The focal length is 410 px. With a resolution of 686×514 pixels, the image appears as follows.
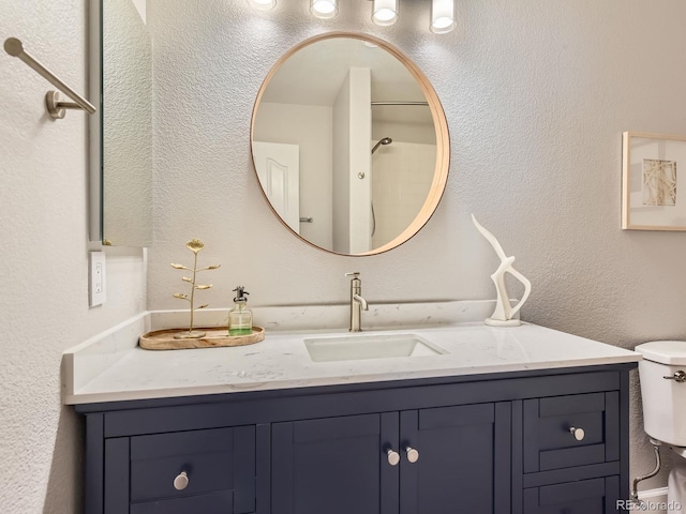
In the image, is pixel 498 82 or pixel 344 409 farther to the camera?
pixel 498 82

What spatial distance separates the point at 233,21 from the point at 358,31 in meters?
0.46

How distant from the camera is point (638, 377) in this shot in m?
1.76

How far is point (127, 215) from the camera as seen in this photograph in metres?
1.10

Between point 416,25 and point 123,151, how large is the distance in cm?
119

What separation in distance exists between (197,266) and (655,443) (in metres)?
1.91

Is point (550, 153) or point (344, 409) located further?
point (550, 153)

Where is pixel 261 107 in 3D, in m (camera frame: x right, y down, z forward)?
(-0.29, -0.53, 1.45)

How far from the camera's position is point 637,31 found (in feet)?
5.94

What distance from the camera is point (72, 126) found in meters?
0.86

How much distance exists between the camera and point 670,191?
1811mm

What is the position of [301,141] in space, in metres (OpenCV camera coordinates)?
(-0.15, -0.42, 1.47)

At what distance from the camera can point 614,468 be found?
1.12 meters

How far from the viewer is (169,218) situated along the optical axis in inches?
54.4

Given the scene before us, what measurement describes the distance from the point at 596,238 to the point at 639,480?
103 centimetres

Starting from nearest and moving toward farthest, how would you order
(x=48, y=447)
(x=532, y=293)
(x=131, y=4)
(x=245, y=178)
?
(x=48, y=447) → (x=131, y=4) → (x=245, y=178) → (x=532, y=293)

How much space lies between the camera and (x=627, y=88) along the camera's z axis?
179 centimetres

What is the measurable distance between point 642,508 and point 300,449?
1733 mm

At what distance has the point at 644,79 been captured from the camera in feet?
5.96

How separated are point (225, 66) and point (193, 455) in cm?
123

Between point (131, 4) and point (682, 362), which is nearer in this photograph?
point (131, 4)

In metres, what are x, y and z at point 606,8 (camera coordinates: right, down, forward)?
(1.15, -1.09, 1.77)

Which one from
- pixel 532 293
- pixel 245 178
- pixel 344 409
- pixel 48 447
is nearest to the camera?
pixel 48 447
